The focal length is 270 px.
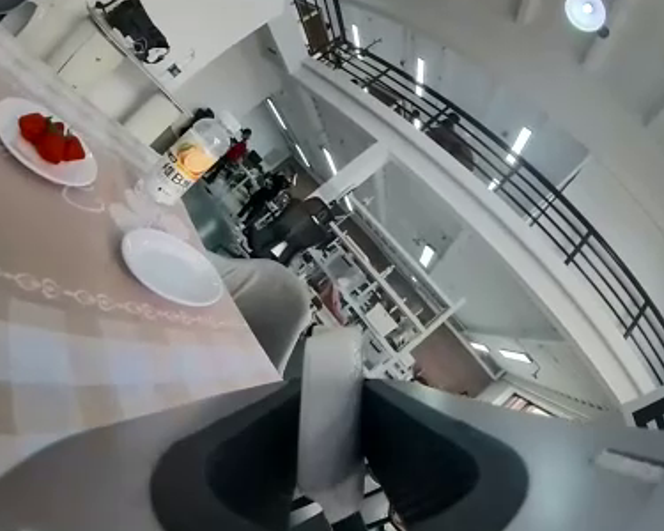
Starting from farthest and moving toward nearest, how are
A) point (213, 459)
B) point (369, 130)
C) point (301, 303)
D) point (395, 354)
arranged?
point (369, 130)
point (395, 354)
point (301, 303)
point (213, 459)

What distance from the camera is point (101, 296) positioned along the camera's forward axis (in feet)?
0.633

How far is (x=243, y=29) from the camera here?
1.817m

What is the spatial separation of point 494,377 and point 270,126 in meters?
6.968

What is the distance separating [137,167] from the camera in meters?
0.420

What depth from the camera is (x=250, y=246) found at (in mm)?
2437

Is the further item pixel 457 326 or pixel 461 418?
pixel 457 326

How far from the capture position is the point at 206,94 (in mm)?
4170

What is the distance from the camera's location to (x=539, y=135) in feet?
10.345

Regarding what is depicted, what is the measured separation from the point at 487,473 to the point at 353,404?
5.5 cm

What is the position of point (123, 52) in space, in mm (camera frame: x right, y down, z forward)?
(-1325, -1319, 1139)

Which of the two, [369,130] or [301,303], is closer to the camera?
[301,303]

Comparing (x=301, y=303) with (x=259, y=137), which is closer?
(x=301, y=303)

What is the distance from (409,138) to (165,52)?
2776mm

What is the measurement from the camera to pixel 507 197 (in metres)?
3.120

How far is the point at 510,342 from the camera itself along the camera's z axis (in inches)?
168.74

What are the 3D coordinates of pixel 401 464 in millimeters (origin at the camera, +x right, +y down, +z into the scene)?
(24, 71, 81)

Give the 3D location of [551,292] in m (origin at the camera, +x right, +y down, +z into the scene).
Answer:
(2.406, 0.326, 2.443)

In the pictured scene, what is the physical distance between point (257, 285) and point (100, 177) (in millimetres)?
608

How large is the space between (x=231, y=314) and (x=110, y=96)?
7.473ft

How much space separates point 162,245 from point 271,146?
550.2 centimetres

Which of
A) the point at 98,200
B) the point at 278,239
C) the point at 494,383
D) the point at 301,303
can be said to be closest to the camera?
the point at 98,200

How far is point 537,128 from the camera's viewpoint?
3.144 metres
